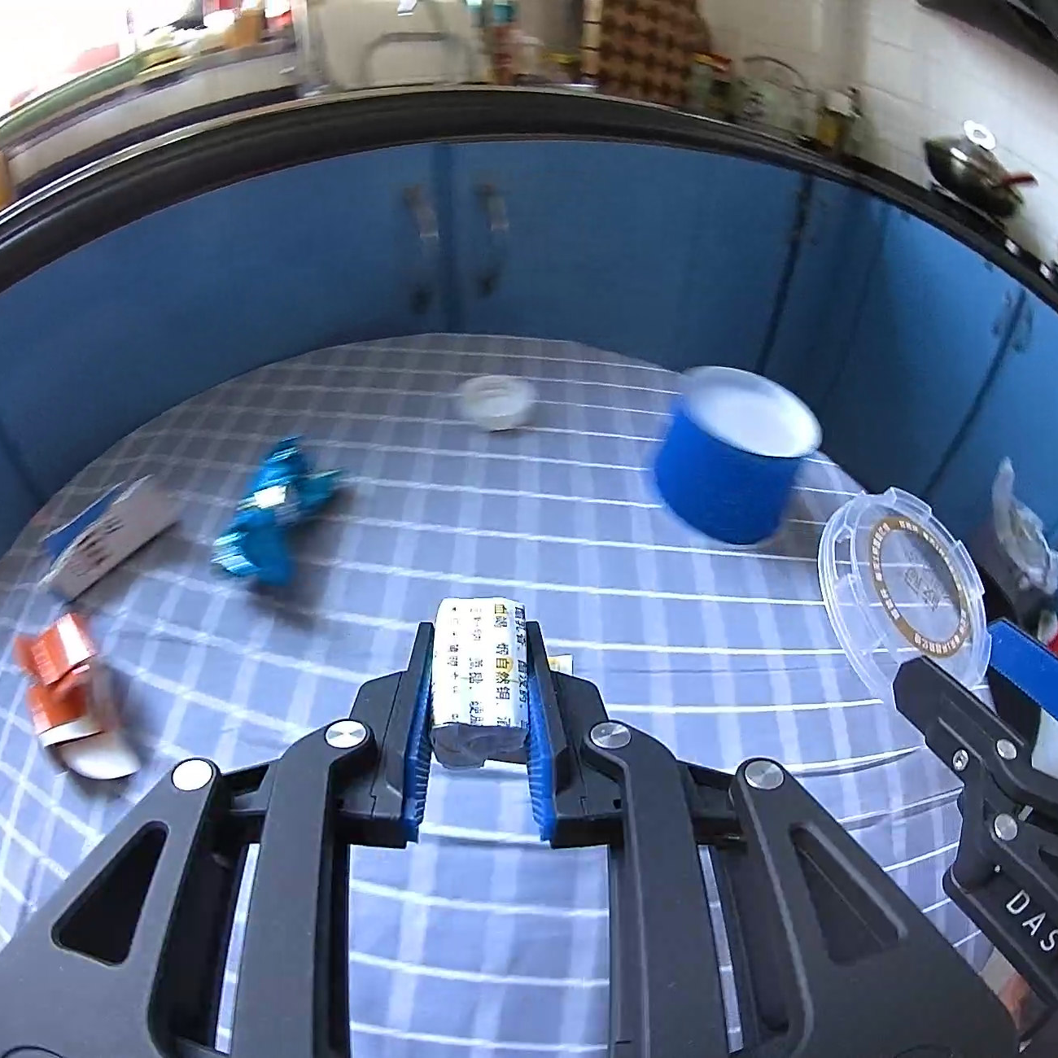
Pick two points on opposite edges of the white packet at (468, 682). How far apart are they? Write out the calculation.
True size ≈ 1.8 cm
Endpoints: (430, 683), (526, 682)
Apparent size = sqrt((526 - 430)^2 + (683 - 682)^2) = 96 px
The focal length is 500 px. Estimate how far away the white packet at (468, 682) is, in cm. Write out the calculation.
Depth = focal length * true size / apparent size = 500 * 1.8 / 96 = 9.4 cm
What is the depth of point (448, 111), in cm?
28.3
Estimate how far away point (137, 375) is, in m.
0.277
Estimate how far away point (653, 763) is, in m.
0.069
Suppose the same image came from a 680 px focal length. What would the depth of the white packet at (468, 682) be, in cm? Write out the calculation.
Depth = focal length * true size / apparent size = 680 * 1.8 / 96 = 12.8 cm
